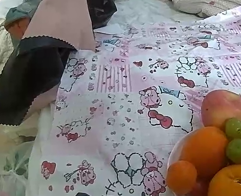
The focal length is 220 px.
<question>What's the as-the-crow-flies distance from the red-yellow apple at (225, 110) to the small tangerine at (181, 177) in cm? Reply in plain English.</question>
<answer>The actual distance between the red-yellow apple at (225, 110) and the small tangerine at (181, 177) is close to 12.4 cm.</answer>
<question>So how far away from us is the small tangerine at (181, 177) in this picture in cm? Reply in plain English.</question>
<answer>Looking through the camera, the small tangerine at (181, 177) is about 24.7 cm away.</answer>
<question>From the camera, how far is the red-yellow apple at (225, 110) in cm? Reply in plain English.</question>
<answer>The red-yellow apple at (225, 110) lies at roughly 29.1 cm from the camera.</answer>
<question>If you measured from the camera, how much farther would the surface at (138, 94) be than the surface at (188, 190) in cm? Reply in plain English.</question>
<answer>Relative to the camera, the surface at (138, 94) is deeper than the surface at (188, 190) by 23.7 cm.</answer>
